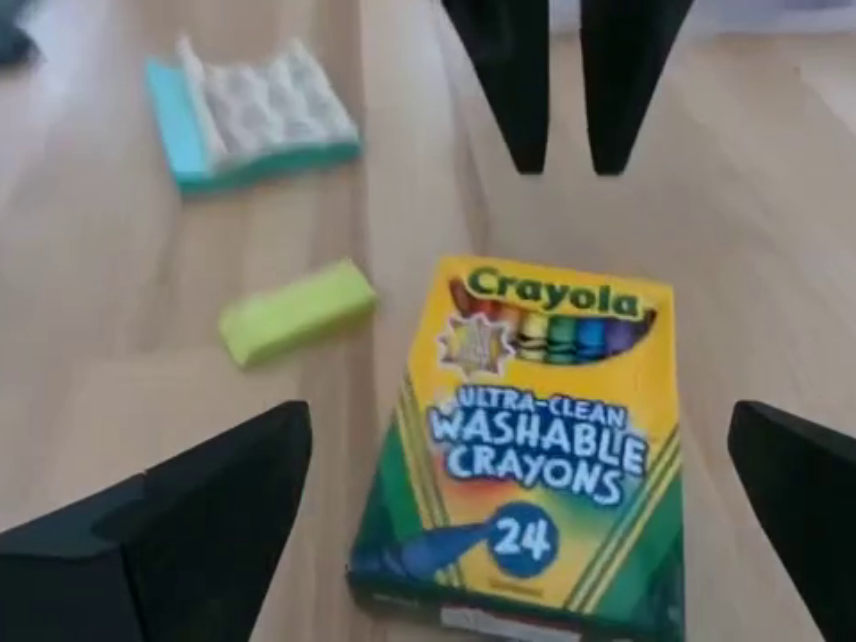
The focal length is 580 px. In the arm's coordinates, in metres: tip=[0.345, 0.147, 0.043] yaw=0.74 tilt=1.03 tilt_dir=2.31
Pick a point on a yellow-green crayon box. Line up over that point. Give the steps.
Yellow-green crayon box: pixel (519, 541)
Going straight down, the gripper lands at: (511, 484)
Gap right in the picture ≈ 0.001 m
Gap up in the picture ≈ -0.013 m
Picture right, in the arm's axes = (cos(yaw), sin(yaw)) = (cos(0.74), sin(0.74)) = (0.738, 0.674)
Picture up, in the arm's axes = (-sin(yaw), cos(yaw)) = (-0.674, 0.738)
Move = gap right × picture right + gap up × picture up = 0.001 × (0.738, 0.674) + (-0.013) × (-0.674, 0.738) = (0.010, -0.009) m
New position = tip + move = (0.345, 0.147) + (0.010, -0.009) = (0.355, 0.138) m
Distance to move = √(0.010² + (-0.009)²) = 0.013 m
Lined up already (within 0.02 m)? 0.013 < 0.02, so yes
